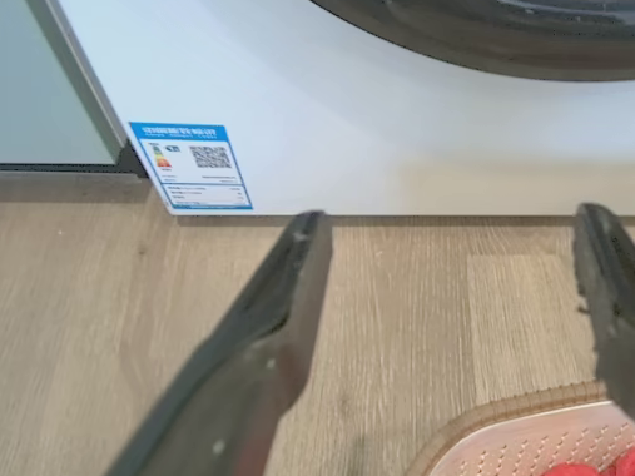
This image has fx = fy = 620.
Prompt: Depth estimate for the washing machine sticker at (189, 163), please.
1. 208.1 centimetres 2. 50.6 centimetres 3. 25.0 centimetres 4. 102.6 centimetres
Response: 2.

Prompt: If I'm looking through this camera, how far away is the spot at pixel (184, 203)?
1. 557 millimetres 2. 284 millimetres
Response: 1.

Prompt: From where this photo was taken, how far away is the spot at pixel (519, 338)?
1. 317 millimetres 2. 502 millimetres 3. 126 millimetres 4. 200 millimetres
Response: 2.

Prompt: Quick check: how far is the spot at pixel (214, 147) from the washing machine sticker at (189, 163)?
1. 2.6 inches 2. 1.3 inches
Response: 2.

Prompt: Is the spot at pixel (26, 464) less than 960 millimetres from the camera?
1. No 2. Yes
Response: 2.

